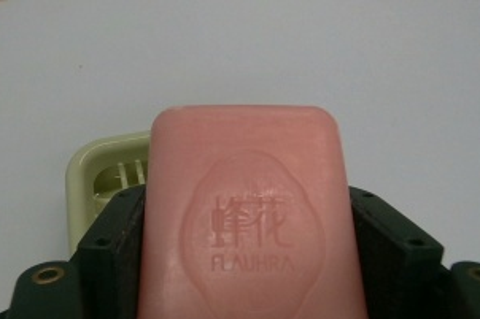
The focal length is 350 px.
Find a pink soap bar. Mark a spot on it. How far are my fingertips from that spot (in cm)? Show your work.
Where the fingertips would meet: at (234, 213), depth ~ 11.4 cm
Pink soap bar: at (253, 313), depth ~ 6.6 cm
Ahead = object depth - fingertip depth = 6.6 - 11.4 = -4.8 cm
Right of the fingertips ~ 0.0 cm
Down from the fingertips ~ 1.6 cm
Straight-line distance = sqrt(ahead**2 + right**2 + down**2) = sqrt((-4.8)**2 + 0.0**2 + 1.6**2) = 5.1 cm
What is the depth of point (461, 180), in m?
0.202
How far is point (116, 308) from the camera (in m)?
0.066
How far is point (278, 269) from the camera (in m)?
0.068
